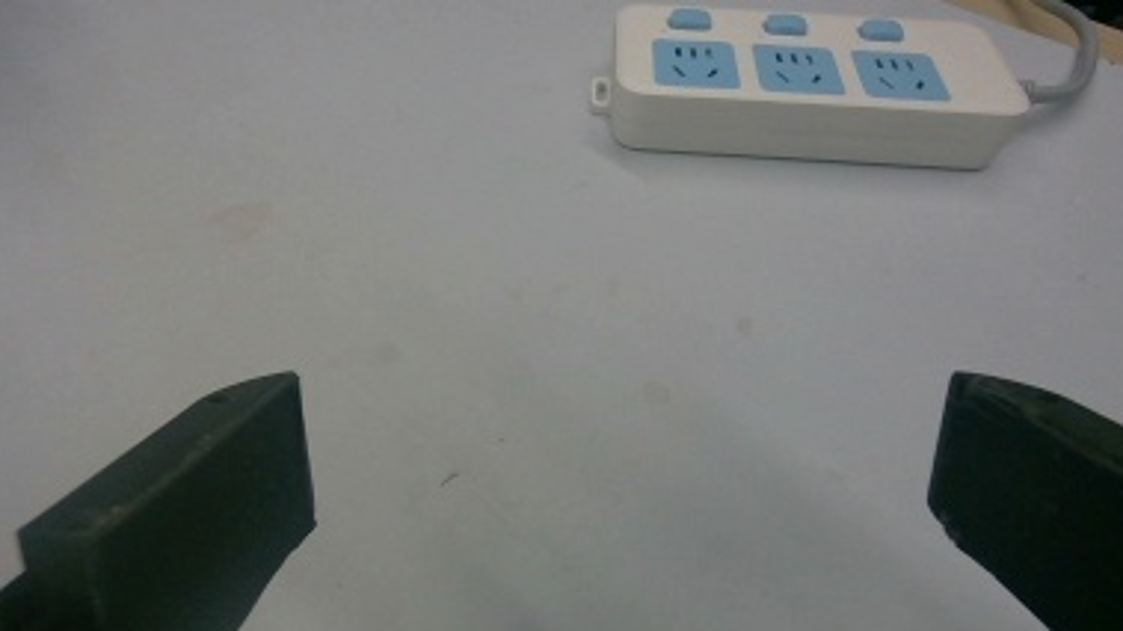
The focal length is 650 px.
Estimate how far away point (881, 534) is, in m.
0.18
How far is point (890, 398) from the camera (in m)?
0.21
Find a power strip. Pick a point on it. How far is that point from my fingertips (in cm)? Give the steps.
Where the fingertips would meet: pixel (612, 392), depth ≈ 11.2 cm
Power strip: pixel (739, 81), depth ≈ 25.6 cm
Ahead = object depth - fingertip depth = 25.6 - 11.2 = 14.4 cm
Right of the fingertips ≈ 6.2 cm
Down from the fingertips ≈ -11.6 cm
Distance = √(ahead² + right² + down²) = √(14.4² + 6.2² + (-11.6)²) = 19.5 cm
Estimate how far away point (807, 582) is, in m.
0.17
